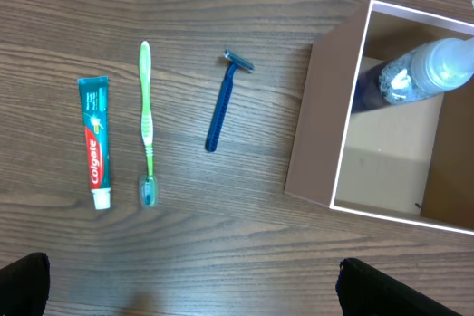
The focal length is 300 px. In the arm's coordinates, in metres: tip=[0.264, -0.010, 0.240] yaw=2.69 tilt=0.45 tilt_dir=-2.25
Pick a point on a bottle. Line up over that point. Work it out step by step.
Bottle: pixel (437, 67)
Spot straight below the gripper: (172, 188)
Offset right in the image ≈ 0.207 m
Offset up in the image ≈ 0.109 m
Image right, in the arm's axes = (cos(yaw), sin(yaw)) = (cos(2.69), sin(2.69)) = (-0.900, 0.436)
Image up, in the arm's axes = (-sin(yaw), cos(yaw)) = (-0.436, -0.900)
Move = offset right · image right + offset up · image up = 0.207 · (-0.900, 0.436) + 0.109 · (-0.436, -0.900) = (-0.234, -0.008) m
Goal = tip + move = (0.264, -0.010) + (-0.234, -0.008) = (0.030, -0.018) m
Length of the move = √((-0.234)² + (-0.008)²) = 0.234 m
Lined up to begin with (within 0.02 m)? 0.234 ≥ 0.02, so no
